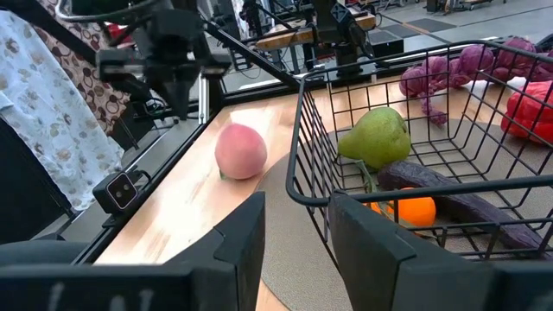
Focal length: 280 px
Q: From the fingertips, how far forward (along the gripper axis) is the eggplant located at (402,174)? Measure in centimetres. Leave out the unit.
A: 17.1
Q: Should the end effector go left or right so it's aligned with the eggplant located at (402,174)?
A: right
Q: What's the sideways correction so the jaws line up with the pear located at (375,142)? Measure in centimetres.
A: 11.1 to the right
Q: gap between jaw tips and the basket located at (498,164)? Measure in centimetres. Leave out the unit.
A: 33.1
Q: Given the gripper's current pointing direction, how far ahead of the fingertips is the pear located at (375,142)? Measure in centimetres. Leave out the unit.
A: 22.5
